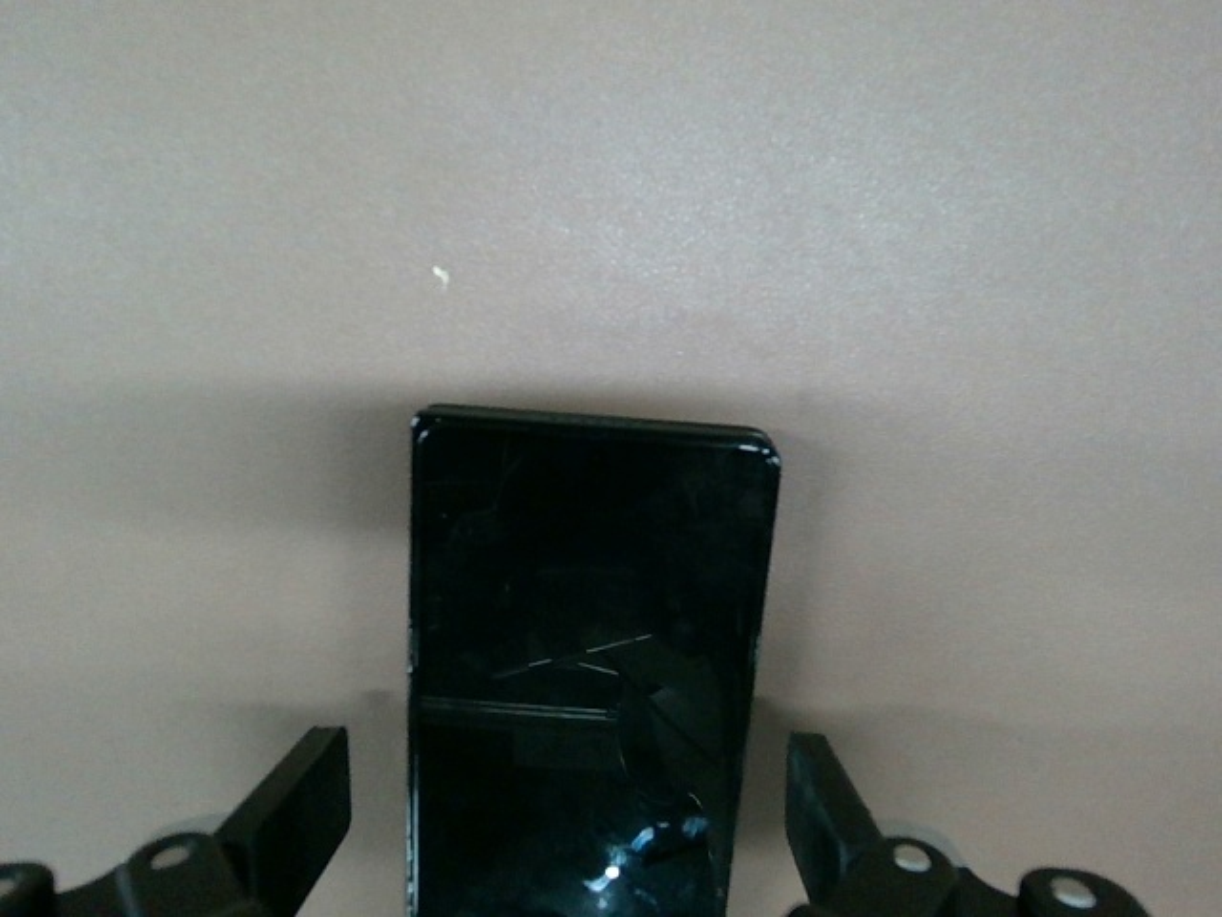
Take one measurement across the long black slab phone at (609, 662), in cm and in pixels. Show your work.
True size ~ 6.7 cm
Opposite edges: (410, 660), (755, 665)
Size in the image = sqrt((755 - 410)**2 + (665 - 660)**2) = 345 px
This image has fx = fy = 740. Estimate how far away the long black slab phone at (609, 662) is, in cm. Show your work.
Depth = focal length * true size / size in the image = 740 * 6.7 / 345 = 14.4 cm
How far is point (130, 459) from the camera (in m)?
0.154
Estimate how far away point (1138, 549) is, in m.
0.152
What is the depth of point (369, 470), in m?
0.153
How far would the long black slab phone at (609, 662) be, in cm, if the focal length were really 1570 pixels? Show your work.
Depth = focal length * true size / size in the image = 1570 * 6.7 / 345 = 30.5 cm
